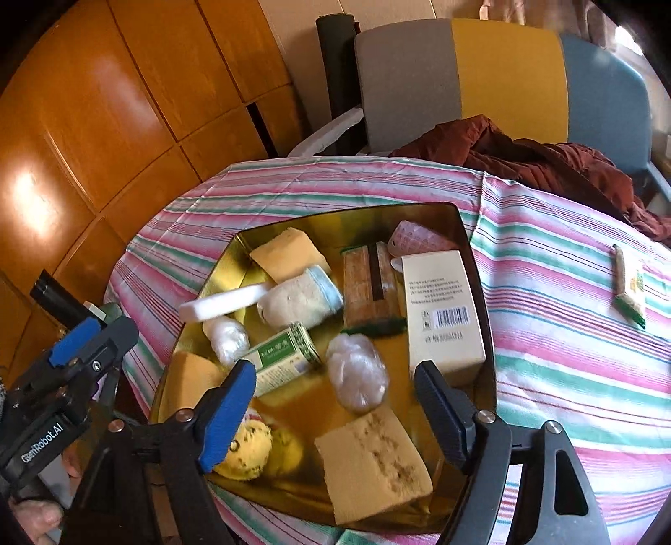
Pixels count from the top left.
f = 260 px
Which has the larger distance to the camera, the beige barcoded box at (443, 306) or the dark red garment at (524, 159)?
the dark red garment
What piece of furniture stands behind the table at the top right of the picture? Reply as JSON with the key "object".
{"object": "chair"}
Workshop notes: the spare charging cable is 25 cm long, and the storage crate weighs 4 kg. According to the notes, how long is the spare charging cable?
The spare charging cable is 25 cm long.
Which one is closer to the lens, the spot at (289, 444) or the spot at (415, 239), in this image?
the spot at (289, 444)
How far does the spot at (178, 150) lie from the point of view of this shot?
0.708 meters
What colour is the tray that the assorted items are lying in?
Gold
Of the spot at (285, 359) and the spot at (382, 489), which is a longer way from the camera?
the spot at (285, 359)
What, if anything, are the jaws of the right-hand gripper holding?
Nothing
